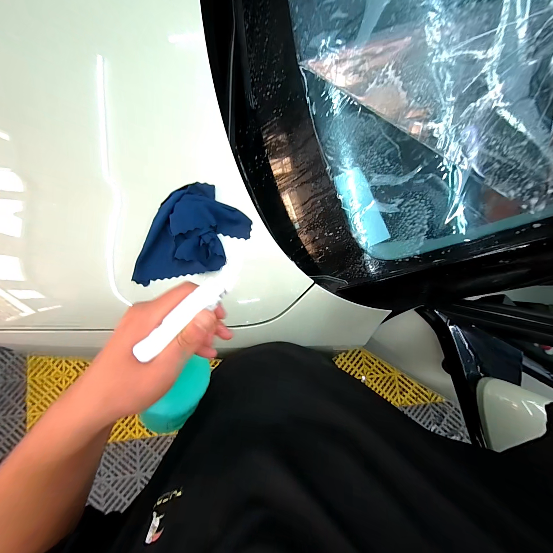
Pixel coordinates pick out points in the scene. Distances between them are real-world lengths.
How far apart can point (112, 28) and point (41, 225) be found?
1252 millimetres

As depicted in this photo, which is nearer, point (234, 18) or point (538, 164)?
point (538, 164)

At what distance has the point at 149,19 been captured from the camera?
151.8 cm

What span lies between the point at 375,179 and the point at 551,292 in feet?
4.315

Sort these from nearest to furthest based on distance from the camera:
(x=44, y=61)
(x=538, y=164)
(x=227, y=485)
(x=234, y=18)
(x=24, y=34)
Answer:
(x=227, y=485), (x=538, y=164), (x=234, y=18), (x=24, y=34), (x=44, y=61)

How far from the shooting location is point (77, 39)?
1333mm

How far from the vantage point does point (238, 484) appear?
21.6cm

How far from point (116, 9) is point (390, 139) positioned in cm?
201.0

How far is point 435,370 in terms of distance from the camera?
58.0 cm

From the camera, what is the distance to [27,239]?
4.052 feet

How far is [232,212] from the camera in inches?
17.58

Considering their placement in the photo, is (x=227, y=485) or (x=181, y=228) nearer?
(x=227, y=485)

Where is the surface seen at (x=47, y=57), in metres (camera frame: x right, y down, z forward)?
(-1.169, -1.120, 1.235)

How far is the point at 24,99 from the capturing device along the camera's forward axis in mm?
1197

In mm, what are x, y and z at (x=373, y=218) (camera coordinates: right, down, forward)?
(161, -96, 401)

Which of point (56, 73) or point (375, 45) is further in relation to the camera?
point (56, 73)

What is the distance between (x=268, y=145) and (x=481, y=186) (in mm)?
363

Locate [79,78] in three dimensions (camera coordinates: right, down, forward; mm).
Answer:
(-1184, -1190, 1450)

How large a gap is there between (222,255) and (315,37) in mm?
416

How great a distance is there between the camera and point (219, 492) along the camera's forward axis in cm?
21.5

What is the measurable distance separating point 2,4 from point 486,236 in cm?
185.1

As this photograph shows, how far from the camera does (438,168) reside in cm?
34.7

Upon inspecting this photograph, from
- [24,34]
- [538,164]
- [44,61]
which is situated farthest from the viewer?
[44,61]
